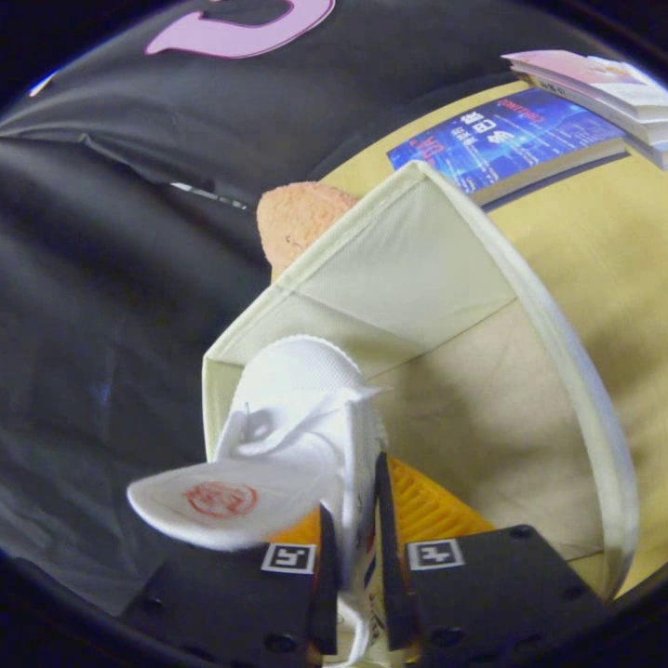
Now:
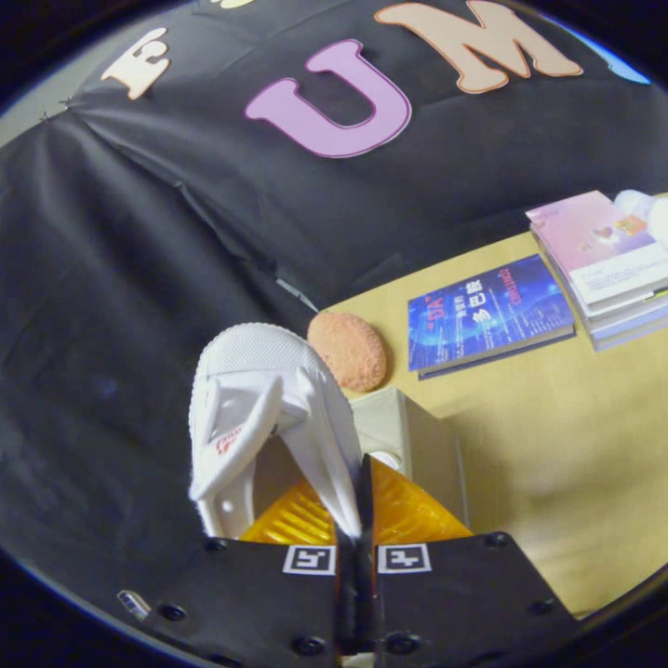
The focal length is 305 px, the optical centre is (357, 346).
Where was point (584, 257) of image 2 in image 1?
[594, 78]
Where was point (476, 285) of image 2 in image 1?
[474, 115]
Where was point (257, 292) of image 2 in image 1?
[193, 215]
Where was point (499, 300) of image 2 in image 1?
[514, 121]
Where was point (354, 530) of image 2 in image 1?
on the gripper
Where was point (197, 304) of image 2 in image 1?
[123, 247]
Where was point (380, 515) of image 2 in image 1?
on the gripper
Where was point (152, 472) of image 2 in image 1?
[122, 473]
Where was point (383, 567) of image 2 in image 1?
on the gripper
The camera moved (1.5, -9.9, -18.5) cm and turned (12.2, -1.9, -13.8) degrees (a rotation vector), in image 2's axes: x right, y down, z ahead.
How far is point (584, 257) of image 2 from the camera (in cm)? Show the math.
In image 1: (594, 78)
Lens distortion: too large to triangulate
Depth ≈ 30.7 cm
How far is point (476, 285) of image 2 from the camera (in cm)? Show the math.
In image 1: (474, 115)
Lens distortion: too large to triangulate
Depth ≈ 48.6 cm
